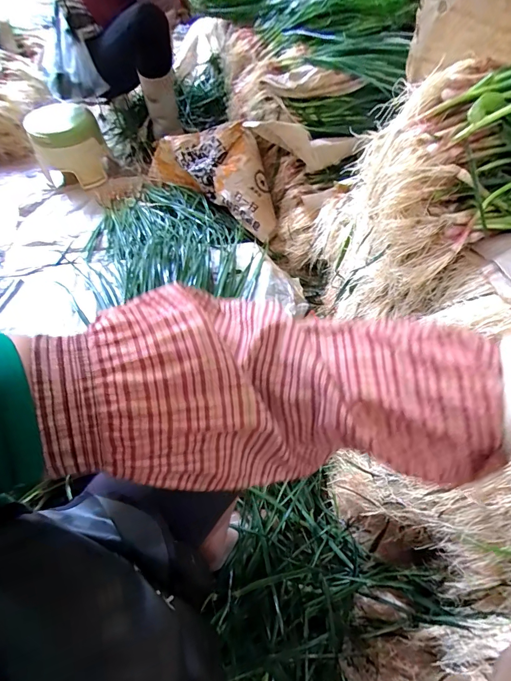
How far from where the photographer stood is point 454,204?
52.0cm

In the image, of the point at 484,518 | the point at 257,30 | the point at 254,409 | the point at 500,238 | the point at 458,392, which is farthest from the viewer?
the point at 257,30

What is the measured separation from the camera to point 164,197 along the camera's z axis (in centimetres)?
119.9

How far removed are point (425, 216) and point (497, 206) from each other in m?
0.088

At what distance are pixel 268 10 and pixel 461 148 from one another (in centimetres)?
153.1

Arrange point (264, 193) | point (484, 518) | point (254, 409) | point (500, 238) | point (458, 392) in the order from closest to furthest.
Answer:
point (458, 392)
point (254, 409)
point (484, 518)
point (500, 238)
point (264, 193)

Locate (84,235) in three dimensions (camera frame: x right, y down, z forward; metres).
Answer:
(-0.560, -0.332, 1.197)

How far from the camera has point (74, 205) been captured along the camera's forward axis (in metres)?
1.295

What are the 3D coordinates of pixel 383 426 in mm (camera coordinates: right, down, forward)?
(70, 48, 187)

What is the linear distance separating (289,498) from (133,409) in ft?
1.896

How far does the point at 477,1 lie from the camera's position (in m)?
0.561

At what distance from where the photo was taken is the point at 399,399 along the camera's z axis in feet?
0.577

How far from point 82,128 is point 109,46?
0.259 metres

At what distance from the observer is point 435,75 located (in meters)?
0.532

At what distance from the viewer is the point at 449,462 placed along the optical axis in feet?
0.625

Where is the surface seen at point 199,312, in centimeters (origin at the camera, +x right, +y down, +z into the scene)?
(-3.2, -1.4, 20.5)

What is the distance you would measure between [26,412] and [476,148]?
576 mm

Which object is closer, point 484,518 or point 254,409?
point 254,409

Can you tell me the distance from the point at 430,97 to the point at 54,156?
117.5cm

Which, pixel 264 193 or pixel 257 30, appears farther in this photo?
pixel 257 30

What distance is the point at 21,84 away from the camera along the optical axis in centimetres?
148.0

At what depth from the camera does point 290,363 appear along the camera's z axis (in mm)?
201
